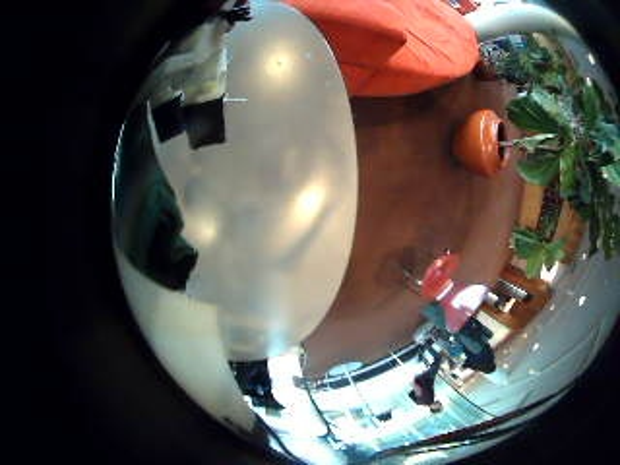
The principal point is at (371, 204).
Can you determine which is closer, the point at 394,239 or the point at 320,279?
the point at 320,279

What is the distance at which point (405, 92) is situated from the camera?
2.965 feet

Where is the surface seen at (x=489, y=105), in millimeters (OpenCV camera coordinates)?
(1915, -1626, 1636)

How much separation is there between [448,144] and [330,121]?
5.043 feet

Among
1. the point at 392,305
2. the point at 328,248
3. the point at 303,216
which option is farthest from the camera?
the point at 392,305

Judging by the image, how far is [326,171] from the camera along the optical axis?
183 mm

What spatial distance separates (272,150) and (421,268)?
1.804 m

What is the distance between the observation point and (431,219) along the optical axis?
1.455 metres

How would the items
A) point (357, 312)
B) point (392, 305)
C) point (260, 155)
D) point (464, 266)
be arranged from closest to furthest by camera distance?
point (260, 155) → point (357, 312) → point (392, 305) → point (464, 266)

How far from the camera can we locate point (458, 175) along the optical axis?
1.513 metres

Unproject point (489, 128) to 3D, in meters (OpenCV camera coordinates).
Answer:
(0.971, -0.631, 0.903)

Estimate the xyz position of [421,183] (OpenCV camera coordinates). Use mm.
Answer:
(450, -199, 1280)

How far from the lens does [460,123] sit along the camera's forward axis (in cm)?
136.4

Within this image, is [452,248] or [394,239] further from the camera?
[452,248]

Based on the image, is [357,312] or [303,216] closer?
[303,216]

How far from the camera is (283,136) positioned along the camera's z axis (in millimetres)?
150

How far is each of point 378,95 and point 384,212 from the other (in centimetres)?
89.5

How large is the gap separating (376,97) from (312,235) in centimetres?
111.8

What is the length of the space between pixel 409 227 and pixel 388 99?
1116mm

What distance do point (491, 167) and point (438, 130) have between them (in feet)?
1.967

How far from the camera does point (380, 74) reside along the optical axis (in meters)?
0.551

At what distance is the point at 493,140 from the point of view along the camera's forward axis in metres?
0.906

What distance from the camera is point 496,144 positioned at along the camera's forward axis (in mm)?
915
